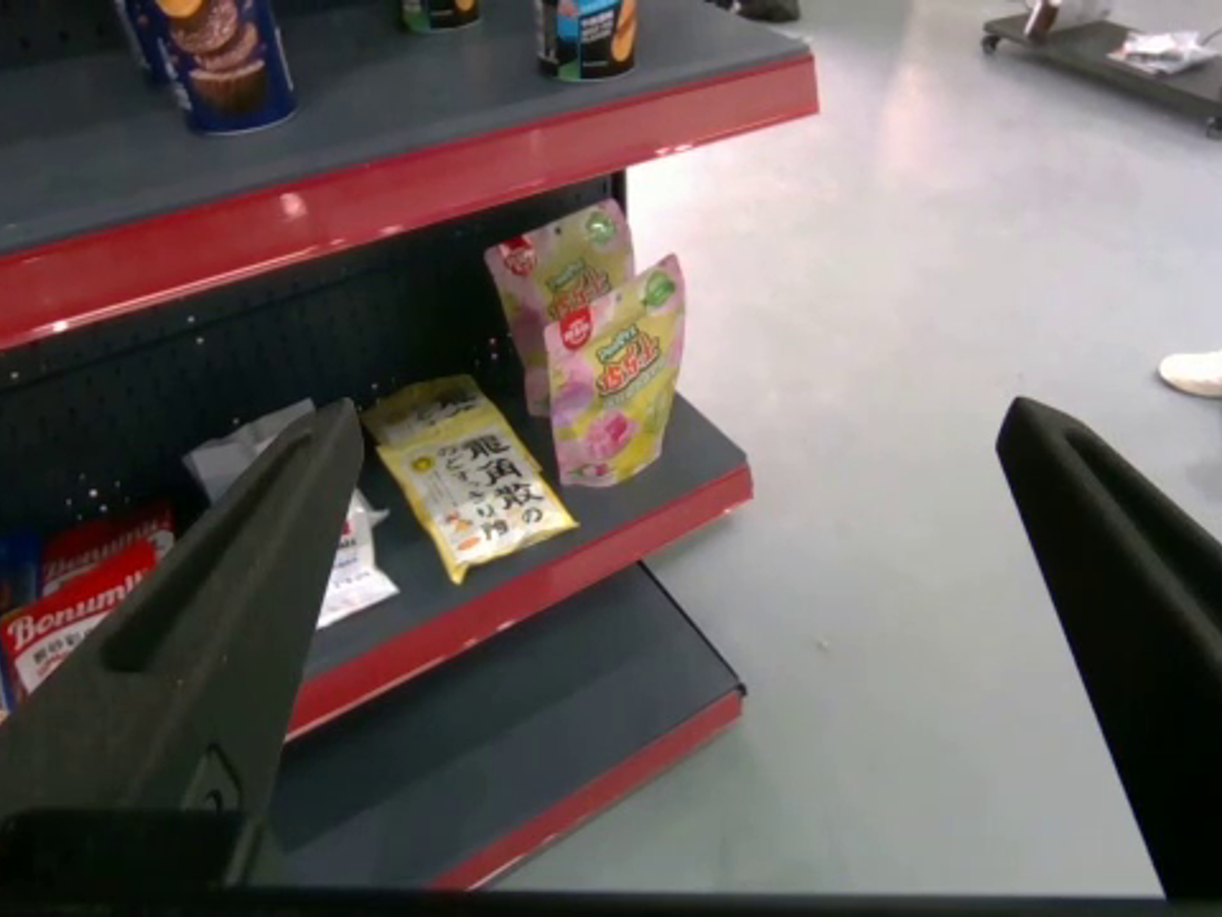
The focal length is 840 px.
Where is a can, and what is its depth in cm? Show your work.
Pixel: (589, 49)
Edge pixels: (540, 40), (635, 40)
Apparent size = 635 - 540 = 95 px
Physical size ≈ 5.7 cm
Depth = focal length × physical size / apparent size = 840 × 5.7 / 95 = 50.4 cm
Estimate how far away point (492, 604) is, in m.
0.766
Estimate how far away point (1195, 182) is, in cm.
227.3
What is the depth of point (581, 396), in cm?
75.3
